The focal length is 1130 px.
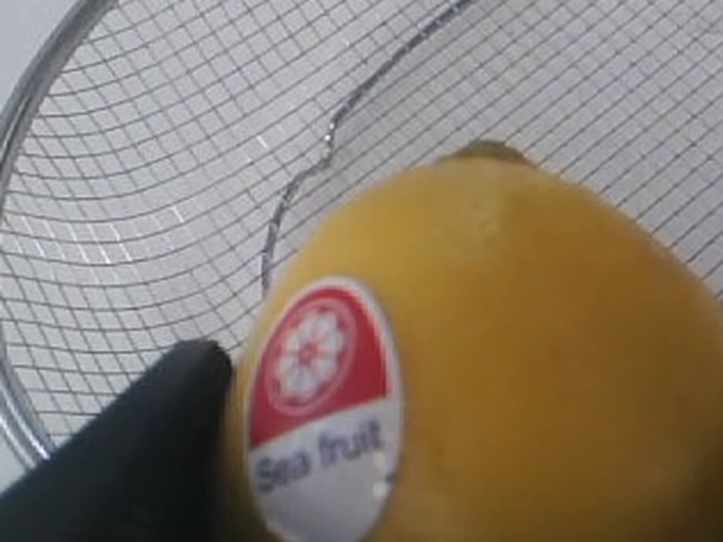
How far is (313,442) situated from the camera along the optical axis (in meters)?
0.10

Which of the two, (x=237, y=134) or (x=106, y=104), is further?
(x=237, y=134)

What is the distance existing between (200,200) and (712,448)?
24.6cm

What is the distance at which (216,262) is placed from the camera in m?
0.33

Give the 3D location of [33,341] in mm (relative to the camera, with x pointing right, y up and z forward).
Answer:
(-72, -15, 266)

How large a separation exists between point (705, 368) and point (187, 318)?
0.23 metres

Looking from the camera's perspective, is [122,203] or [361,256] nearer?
[361,256]

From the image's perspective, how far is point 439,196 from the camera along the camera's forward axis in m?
0.11

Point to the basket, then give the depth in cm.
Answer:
[17,115], 28.3 cm

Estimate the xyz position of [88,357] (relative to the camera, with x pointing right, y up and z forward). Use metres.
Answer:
(-0.064, -0.020, 0.284)

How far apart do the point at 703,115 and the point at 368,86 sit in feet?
0.33

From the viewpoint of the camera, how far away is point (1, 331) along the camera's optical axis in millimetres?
259

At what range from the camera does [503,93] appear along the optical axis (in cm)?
32.7

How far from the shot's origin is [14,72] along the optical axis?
0.38 metres

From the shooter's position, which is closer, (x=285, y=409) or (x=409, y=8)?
(x=285, y=409)

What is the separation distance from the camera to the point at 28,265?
0.903 ft

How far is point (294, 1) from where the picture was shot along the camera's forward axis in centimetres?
33.5

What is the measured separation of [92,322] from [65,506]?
0.678ft

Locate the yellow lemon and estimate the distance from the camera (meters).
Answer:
(501,435), 0.092 meters
